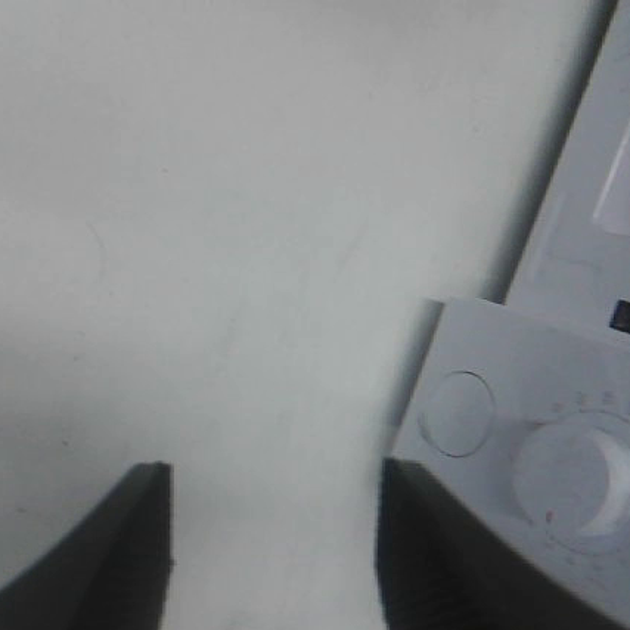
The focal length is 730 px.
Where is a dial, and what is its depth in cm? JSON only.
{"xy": [579, 478], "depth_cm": 24.2}
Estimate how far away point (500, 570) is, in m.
0.084
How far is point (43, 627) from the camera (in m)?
0.072
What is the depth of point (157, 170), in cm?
26.3
